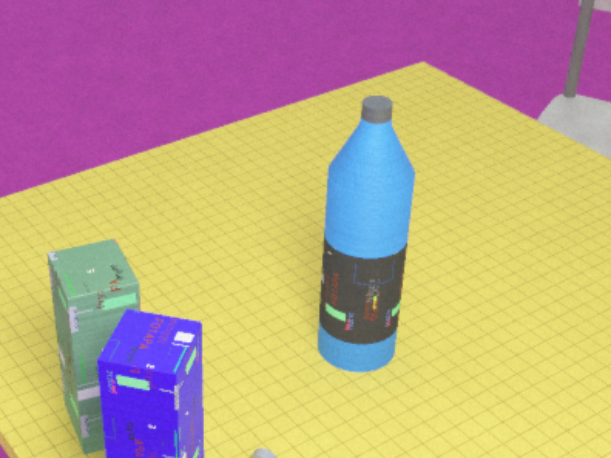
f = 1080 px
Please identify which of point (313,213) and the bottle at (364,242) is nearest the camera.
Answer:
bottle at (364,242)
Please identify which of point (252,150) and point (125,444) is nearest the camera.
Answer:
point (125,444)
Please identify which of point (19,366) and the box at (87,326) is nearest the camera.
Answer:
box at (87,326)
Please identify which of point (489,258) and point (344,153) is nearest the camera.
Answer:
point (344,153)
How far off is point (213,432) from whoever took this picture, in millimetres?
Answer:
1120
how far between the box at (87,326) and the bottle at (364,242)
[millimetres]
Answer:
298
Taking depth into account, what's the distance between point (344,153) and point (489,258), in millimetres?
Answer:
382
